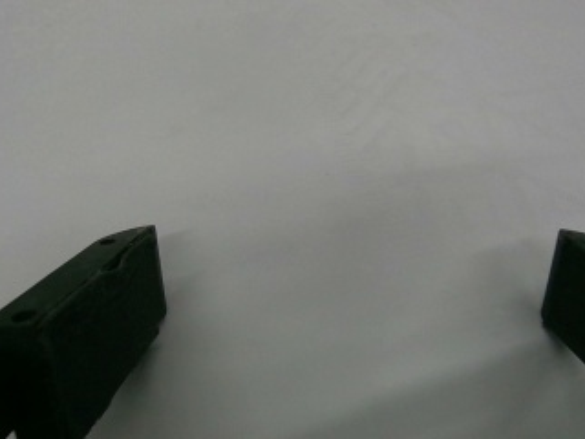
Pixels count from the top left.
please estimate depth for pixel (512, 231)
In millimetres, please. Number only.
110

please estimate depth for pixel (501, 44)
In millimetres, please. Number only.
141

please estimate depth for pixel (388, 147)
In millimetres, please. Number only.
125

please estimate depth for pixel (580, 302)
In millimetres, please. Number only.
75

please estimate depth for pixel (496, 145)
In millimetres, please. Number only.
123

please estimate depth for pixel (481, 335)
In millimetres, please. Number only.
99

